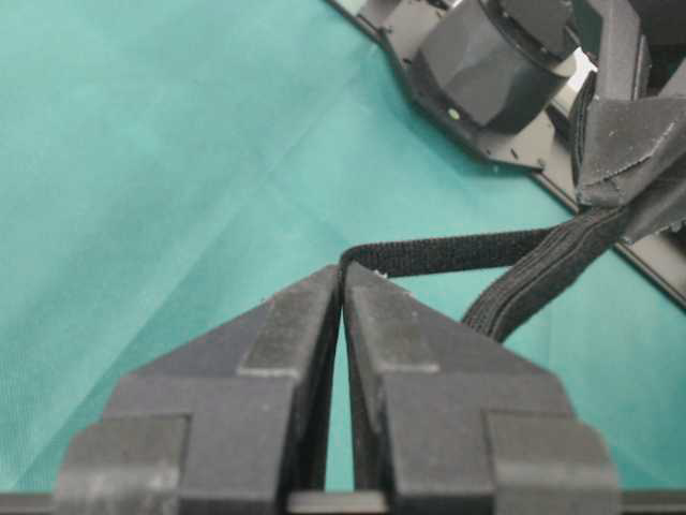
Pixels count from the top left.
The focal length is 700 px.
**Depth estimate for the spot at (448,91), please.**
roughly 63.8 centimeters

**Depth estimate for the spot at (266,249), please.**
roughly 42.5 centimeters

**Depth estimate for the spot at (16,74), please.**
roughly 38.7 centimeters

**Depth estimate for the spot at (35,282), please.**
roughly 32.6 centimeters

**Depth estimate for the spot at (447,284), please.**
roughly 51.4 centimeters

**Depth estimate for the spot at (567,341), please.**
roughly 56.7 centimeters

